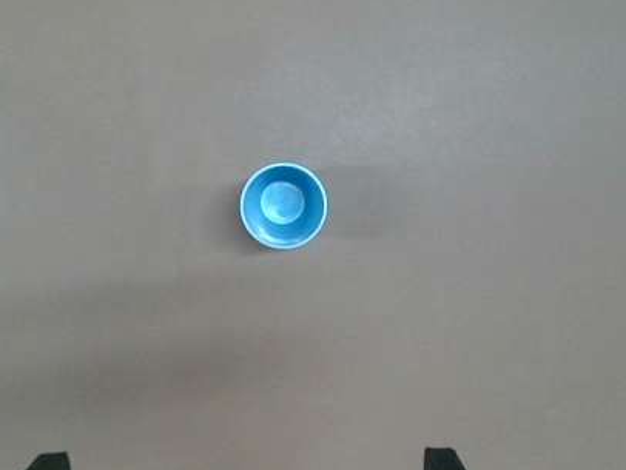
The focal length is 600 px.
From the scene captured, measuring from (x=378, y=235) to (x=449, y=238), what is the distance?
77 mm

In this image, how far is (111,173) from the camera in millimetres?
636

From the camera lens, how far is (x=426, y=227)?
0.654 m

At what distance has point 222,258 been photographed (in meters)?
0.650

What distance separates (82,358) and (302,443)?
0.265m

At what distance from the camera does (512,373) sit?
672 millimetres

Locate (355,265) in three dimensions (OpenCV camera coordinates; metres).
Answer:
(0.046, 0.034, 0.655)

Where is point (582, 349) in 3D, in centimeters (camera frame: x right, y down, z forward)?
(29.9, 12.7, 67.2)

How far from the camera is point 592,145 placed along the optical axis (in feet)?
2.136

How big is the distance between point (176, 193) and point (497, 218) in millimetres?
348

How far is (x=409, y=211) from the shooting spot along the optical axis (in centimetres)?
65.2

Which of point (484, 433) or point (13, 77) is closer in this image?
point (13, 77)

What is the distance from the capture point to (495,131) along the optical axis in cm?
64.7

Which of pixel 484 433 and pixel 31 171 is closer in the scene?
pixel 31 171

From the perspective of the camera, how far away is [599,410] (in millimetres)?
679

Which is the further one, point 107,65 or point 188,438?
point 188,438

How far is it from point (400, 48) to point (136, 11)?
0.280 meters

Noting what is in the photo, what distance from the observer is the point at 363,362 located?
66.5cm

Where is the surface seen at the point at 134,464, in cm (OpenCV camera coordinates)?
(-20.4, 26.3, 66.8)

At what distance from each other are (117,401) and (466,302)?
40.4cm

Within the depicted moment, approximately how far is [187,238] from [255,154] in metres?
0.117
